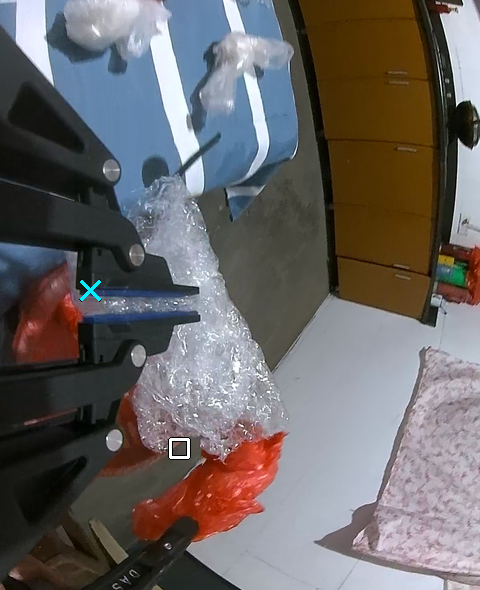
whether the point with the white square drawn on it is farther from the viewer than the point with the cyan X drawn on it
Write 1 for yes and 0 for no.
1
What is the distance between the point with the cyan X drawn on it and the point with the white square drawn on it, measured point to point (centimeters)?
125.5 centimeters
